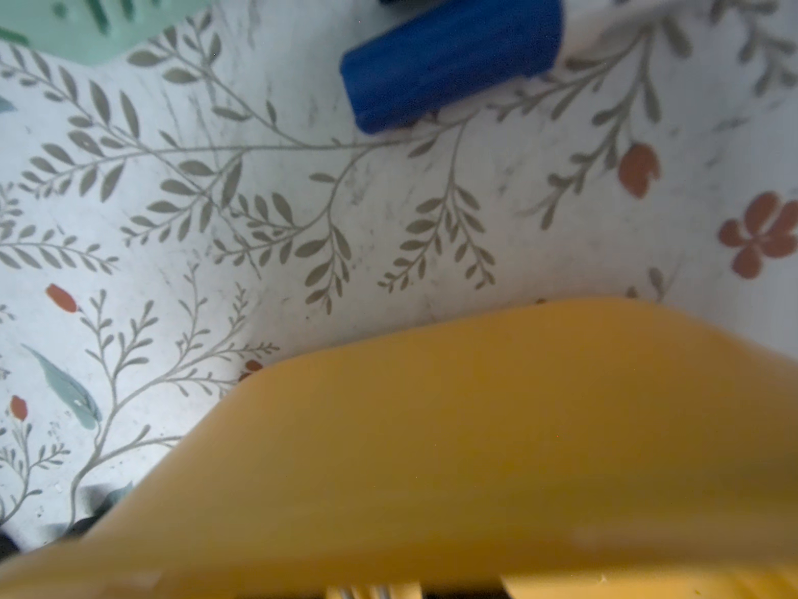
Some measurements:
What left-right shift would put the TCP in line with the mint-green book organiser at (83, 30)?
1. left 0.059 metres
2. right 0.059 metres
1

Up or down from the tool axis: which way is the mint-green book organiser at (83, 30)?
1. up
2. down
1

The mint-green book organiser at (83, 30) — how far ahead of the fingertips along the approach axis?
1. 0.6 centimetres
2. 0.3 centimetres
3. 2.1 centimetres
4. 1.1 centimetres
3

